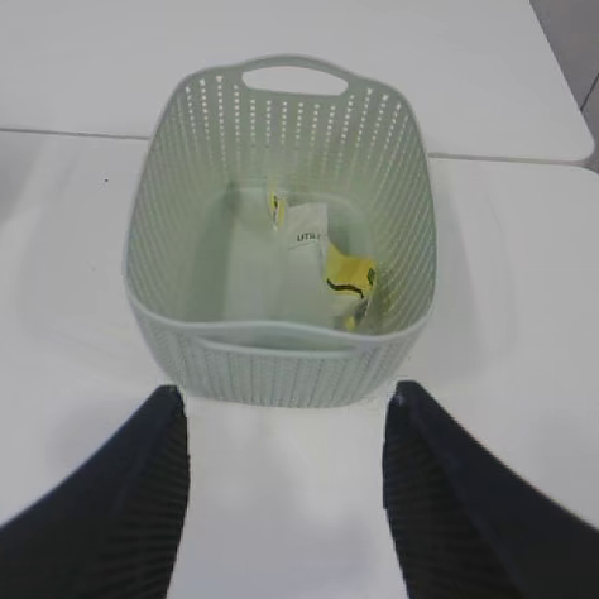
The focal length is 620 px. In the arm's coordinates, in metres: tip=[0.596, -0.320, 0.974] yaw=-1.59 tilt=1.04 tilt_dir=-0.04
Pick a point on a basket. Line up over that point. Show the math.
Basket: pixel (173, 219)
Spot straight below the gripper: (257, 579)
Error right in the picture ≈ -0.054 m
Error up in the picture ≈ 0.191 m
Picture right, in the arm's axes = (cos(yaw), sin(yaw)) = (cos(-1.59), sin(-1.59)) = (-0.019, -1.000)
Picture up, in the arm's axes = (-sin(yaw), cos(yaw)) = (1.000, -0.019)
Move = error right × picture right + error up × picture up = -0.054 × (-0.019, -1.000) + 0.191 × (1.000, -0.019) = (0.192, 0.050) m
New position = tip + move = (0.596, -0.320) + (0.192, 0.050) = (0.788, -0.270) m
Length of the move = √(0.192² + 0.050²) = 0.198 m
Lined up already (within 0.02 m)? 0.198 ≥ 0.02, so no
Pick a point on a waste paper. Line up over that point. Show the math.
Waste paper: pixel (326, 260)
Spot straight below the gripper: (257, 579)
Error right in the picture ≈ 0.042 m
Error up in the picture ≈ 0.181 m
Picture right, in the arm's axes = (cos(yaw), sin(yaw)) = (cos(-1.59), sin(-1.59)) = (-0.019, -1.000)
Picture up, in the arm's axes = (-sin(yaw), cos(yaw)) = (1.000, -0.019)
Move = error right × picture right + error up × picture up = 0.042 × (-0.019, -1.000) + 0.181 × (1.000, -0.019) = (0.180, -0.045) m
New position = tip + move = (0.596, -0.320) + (0.180, -0.045) = (0.776, -0.365) m
Length of the move = √(0.180² + (-0.045)²) = 0.186 m
Lined up already (within 0.02 m)? 0.186 ≥ 0.02, so no
